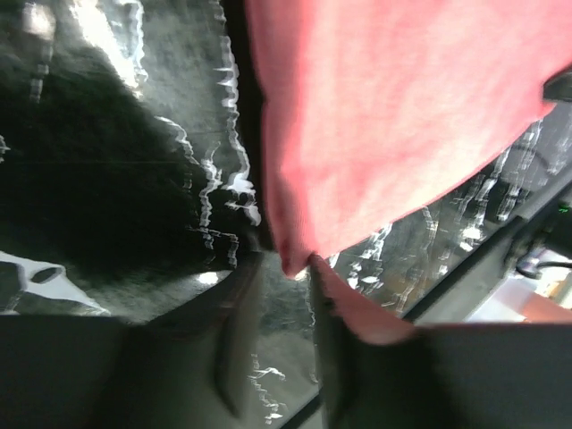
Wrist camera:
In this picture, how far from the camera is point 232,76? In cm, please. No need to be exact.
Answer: Somewhere near 11 centimeters.
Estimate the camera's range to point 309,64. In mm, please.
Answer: 99 millimeters.
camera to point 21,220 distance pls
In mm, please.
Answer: About 89 millimeters from the camera.
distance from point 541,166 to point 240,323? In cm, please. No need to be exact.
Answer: It comes to 39 centimeters.
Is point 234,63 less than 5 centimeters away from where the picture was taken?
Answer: no
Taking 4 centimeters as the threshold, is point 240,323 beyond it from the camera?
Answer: yes
